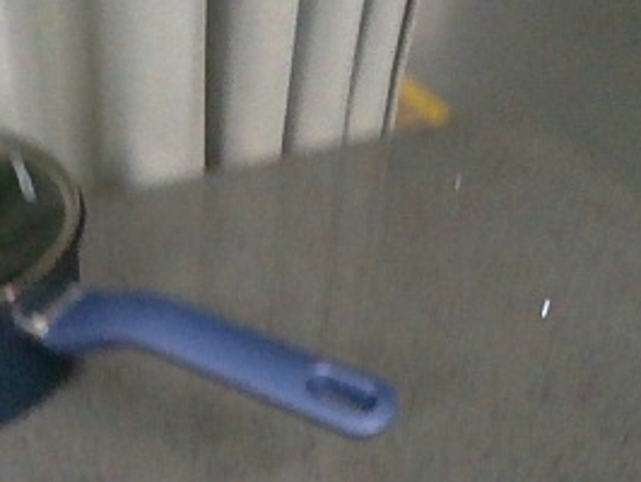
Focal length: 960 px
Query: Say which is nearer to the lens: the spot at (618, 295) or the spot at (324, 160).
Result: spot at (618, 295)
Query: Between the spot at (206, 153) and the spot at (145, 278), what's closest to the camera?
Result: spot at (145, 278)
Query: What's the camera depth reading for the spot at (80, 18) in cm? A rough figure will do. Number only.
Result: 59
